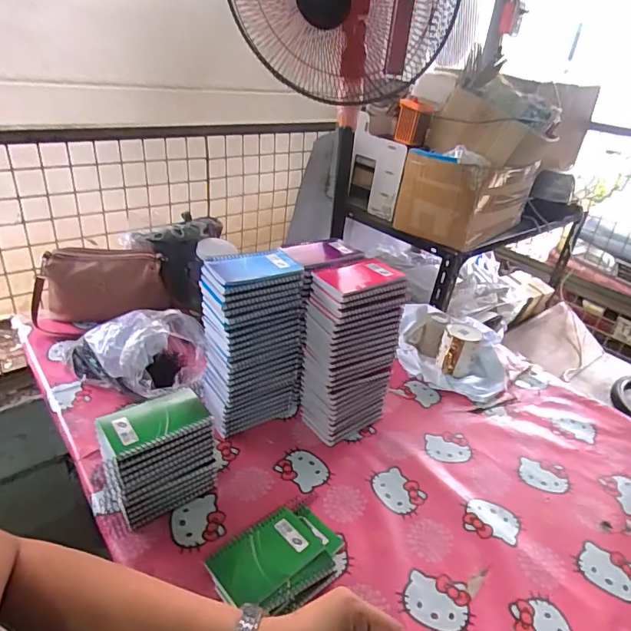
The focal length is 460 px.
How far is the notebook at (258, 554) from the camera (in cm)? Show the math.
Opposite edges: (222, 600), (317, 536)
Real size ≈ 14.6 cm
Size in the image = √((317 - 222)² + (600 - 536)²) = 115 px
Distance = focal length · real size / size in the image = 460 · 14.6 / 115 = 58.4 cm
